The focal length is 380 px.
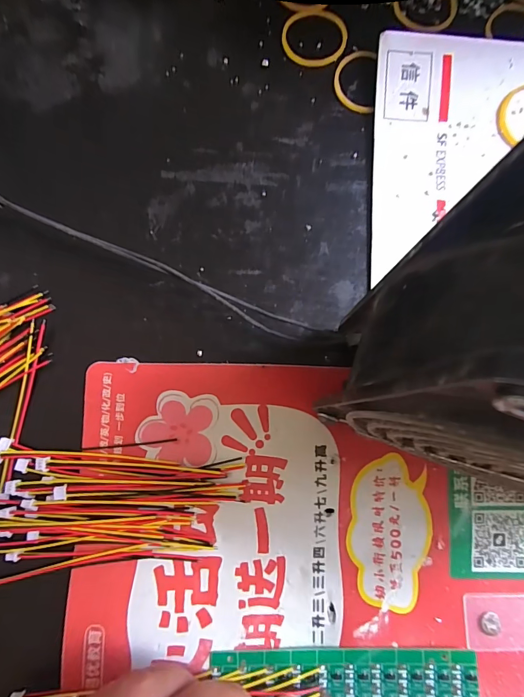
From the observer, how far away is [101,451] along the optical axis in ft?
0.502

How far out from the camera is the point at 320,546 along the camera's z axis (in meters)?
0.151

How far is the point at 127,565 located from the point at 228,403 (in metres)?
0.074

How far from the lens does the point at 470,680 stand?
0.462 ft

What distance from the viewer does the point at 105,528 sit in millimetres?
147

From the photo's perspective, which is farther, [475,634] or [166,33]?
[166,33]

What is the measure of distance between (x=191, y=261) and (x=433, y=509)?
146 mm

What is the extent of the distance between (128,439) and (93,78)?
0.165 meters

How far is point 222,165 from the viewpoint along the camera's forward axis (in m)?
0.172

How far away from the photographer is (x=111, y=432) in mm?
155

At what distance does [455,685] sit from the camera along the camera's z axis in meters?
0.141

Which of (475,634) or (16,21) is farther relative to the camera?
(16,21)

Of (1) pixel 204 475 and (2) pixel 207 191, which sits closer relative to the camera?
(1) pixel 204 475

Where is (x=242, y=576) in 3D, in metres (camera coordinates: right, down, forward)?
(-0.008, 0.091, 0.149)

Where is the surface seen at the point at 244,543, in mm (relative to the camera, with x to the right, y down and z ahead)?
(-7, 78, 150)

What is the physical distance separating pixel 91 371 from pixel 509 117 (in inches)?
8.53

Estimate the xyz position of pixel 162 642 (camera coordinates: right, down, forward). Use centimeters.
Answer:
(-3.8, 11.2, 14.1)

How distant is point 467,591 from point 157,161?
22.5cm

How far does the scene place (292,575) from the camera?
15.0cm

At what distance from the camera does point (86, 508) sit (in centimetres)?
14.7

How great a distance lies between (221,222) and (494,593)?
19.2cm
